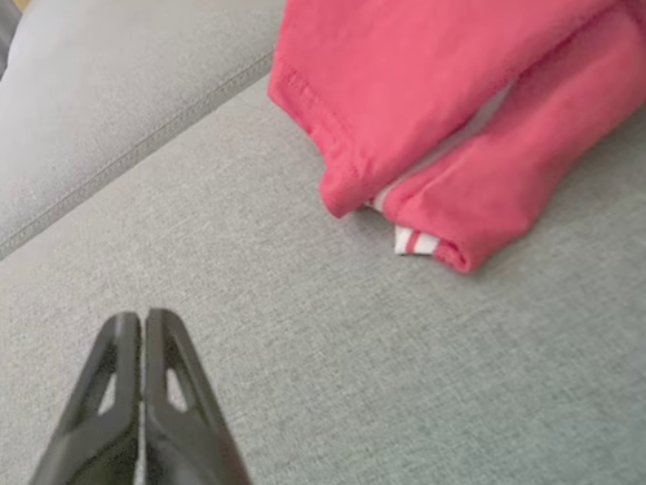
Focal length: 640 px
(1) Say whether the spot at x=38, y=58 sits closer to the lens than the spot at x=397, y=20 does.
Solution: no
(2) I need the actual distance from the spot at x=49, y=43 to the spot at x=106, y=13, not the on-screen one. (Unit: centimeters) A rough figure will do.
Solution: around 20 centimetres
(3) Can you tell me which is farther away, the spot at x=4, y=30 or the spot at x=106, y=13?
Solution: the spot at x=4, y=30
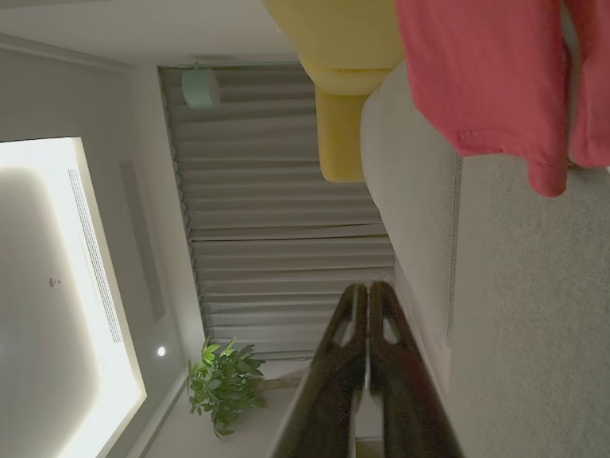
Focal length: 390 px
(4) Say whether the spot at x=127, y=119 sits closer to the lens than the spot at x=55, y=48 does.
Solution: no
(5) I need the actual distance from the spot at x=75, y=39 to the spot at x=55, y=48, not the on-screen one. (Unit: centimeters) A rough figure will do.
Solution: around 31 centimetres
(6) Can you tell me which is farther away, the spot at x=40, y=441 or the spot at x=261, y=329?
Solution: the spot at x=261, y=329
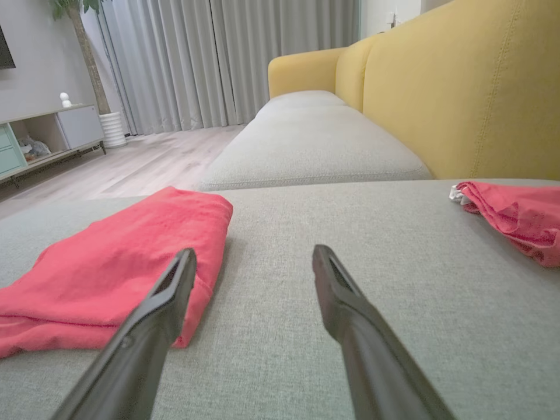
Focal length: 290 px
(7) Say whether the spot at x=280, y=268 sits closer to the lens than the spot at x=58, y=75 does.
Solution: yes
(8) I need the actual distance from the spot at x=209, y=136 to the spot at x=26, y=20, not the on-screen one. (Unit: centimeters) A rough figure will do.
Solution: around 188 centimetres
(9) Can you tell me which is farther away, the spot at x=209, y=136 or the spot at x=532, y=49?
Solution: the spot at x=209, y=136
